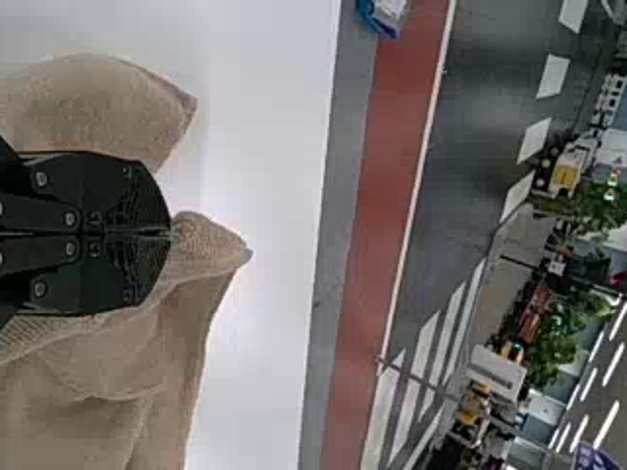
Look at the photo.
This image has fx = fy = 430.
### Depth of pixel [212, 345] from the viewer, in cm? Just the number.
50.4

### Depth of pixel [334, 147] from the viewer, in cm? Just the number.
207.7

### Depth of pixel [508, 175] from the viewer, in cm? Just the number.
585.1

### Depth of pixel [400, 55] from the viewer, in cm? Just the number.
233.1

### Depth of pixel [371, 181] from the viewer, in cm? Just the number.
252.2

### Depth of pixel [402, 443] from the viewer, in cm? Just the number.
546.3

